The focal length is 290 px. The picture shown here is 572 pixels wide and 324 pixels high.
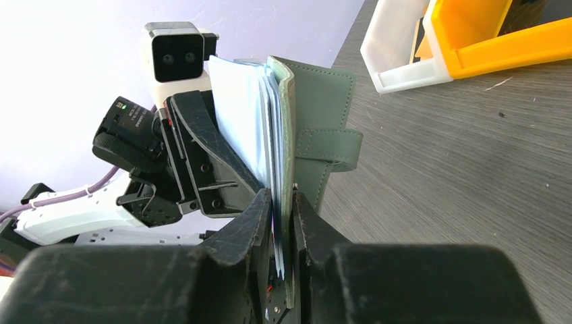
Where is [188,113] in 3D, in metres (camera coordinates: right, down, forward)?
(-0.075, -0.038, 0.220)

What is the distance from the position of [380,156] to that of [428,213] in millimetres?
121

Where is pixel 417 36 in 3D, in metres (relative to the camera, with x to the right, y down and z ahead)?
(0.175, -0.172, 0.392)

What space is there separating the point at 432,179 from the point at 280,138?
0.256 m

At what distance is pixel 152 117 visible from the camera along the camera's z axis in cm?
29.6

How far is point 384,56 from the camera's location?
394mm

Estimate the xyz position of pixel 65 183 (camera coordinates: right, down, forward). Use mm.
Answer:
(-542, 49, 702)

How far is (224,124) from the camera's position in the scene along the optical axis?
8.62 inches

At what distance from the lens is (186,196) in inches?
9.49

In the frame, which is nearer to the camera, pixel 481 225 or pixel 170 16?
pixel 481 225

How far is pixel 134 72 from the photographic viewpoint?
25.58 inches

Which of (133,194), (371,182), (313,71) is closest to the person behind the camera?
(313,71)

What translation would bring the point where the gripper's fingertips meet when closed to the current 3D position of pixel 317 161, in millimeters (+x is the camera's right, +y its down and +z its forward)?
(20, -18, 14)

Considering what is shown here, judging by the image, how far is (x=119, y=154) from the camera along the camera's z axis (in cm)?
28.3

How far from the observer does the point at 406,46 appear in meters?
0.402

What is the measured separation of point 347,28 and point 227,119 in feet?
2.032

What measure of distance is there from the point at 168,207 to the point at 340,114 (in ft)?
0.823

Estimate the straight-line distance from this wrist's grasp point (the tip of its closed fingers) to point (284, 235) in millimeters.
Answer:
33

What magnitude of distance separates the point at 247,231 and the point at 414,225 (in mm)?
274

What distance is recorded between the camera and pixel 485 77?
0.296 m

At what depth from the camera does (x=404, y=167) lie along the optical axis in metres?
0.357

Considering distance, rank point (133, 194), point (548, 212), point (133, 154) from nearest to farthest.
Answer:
point (548, 212) → point (133, 154) → point (133, 194)

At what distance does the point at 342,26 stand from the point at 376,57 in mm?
373

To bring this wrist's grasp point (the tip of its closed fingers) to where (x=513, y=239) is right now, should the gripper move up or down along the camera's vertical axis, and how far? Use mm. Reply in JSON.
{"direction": "down", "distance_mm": 43}

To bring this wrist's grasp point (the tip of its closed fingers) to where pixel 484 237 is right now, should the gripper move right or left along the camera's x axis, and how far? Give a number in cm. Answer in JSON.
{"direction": "right", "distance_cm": 17.0}

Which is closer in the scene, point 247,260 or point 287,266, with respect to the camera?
point 247,260

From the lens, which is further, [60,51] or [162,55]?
[60,51]
